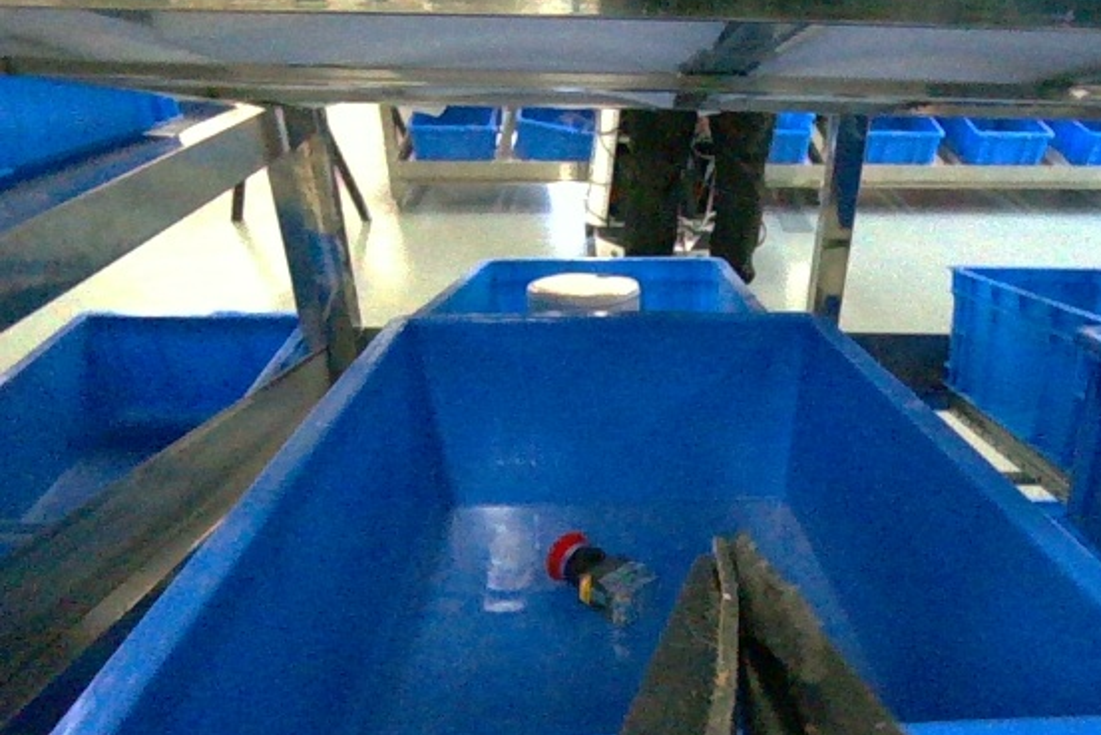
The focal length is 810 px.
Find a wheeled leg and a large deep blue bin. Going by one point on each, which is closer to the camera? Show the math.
Wheeled leg: pixel (303, 174), depth ≈ 93.9 cm
Large deep blue bin: pixel (365, 682), depth ≈ 46.8 cm
Depths: 46.8 < 93.9
Closer: large deep blue bin
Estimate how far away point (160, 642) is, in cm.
26.0
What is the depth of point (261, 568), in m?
0.33
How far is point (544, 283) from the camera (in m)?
0.98
